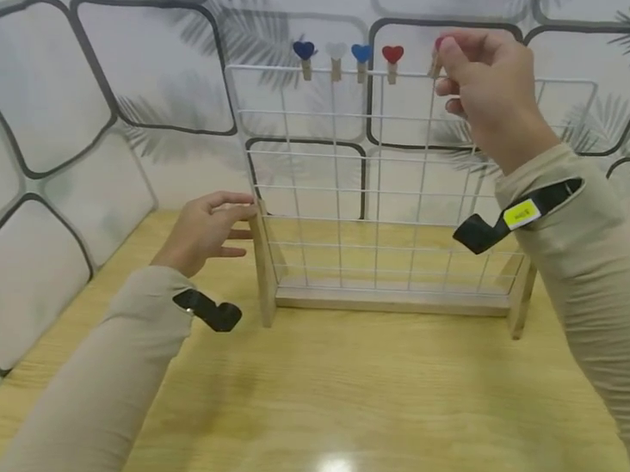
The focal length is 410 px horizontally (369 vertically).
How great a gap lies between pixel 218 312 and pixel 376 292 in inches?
9.53

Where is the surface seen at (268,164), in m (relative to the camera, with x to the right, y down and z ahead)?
(-0.075, -0.131, 0.700)

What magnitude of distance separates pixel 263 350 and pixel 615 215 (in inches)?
17.93

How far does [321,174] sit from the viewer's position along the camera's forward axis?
0.70m

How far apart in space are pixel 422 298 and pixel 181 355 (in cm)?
33.4

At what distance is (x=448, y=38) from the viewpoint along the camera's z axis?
32.3 centimetres

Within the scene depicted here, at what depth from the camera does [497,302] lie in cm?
56.8

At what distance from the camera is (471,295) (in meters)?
0.57

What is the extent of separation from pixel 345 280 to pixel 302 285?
6.5cm

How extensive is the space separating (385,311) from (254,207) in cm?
25.2

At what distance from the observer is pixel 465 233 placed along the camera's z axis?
283mm

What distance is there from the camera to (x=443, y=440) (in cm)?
44.2

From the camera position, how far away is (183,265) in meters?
0.44

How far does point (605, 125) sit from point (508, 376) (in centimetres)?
41.7

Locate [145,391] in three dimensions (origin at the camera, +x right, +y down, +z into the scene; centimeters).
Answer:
(-13.4, 13.8, 35.6)

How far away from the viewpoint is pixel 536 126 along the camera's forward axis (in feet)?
0.93

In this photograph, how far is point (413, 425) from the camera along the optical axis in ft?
1.51

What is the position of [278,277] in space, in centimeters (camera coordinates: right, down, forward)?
(-5.2, 6.7, 62.1)
